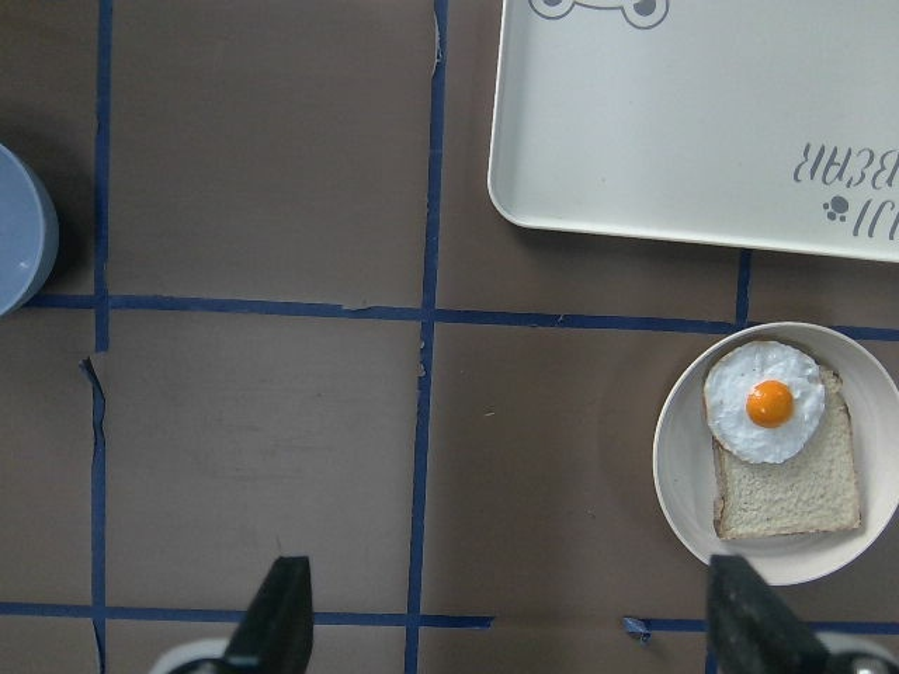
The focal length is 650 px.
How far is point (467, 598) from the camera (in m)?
0.51
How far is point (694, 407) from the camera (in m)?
0.50
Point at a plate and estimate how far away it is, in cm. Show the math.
Pixel: (788, 560)
Edge pixels: (776, 323), (776, 584)
Size in the image = 584 − 323 = 261 px
Actual size ≈ 20.0 cm
Depth = focal length × actual size / size in the image = 650 × 20.0 / 261 = 49.8 cm
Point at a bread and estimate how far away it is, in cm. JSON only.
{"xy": [804, 494], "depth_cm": 49.6}
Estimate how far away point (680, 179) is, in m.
0.49
